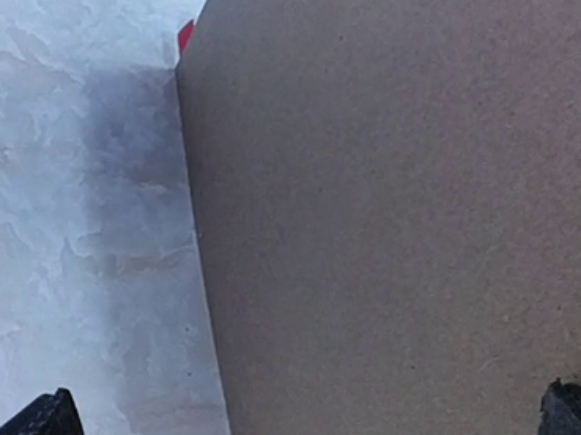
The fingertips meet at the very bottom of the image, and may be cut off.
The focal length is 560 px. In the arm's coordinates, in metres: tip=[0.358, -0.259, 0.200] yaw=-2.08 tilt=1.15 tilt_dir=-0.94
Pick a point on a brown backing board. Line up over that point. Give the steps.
Brown backing board: at (493, 167)
Where the gripper would land: (26, 417)
Error right in the picture ~ 0.026 m
Error up in the picture ~ 0.051 m
Picture right, in the arm's axes = (cos(yaw), sin(yaw)) = (cos(-2.08), sin(-2.08)) = (-0.487, -0.873)
Picture up, in the arm's axes = (-sin(yaw), cos(yaw)) = (0.873, -0.487)
Move = error right * picture right + error up * picture up = 0.026 * (-0.487, -0.873) + 0.051 * (0.873, -0.487) = (0.032, -0.048) m
New position = tip + move = (0.358, -0.259) + (0.032, -0.048) = (0.390, -0.307) m
Length of the move = sqrt(0.032**2 + (-0.048)**2) = 0.058 m
Lined up before moving (within 0.02 m)? 0.058 >= 0.02, so no
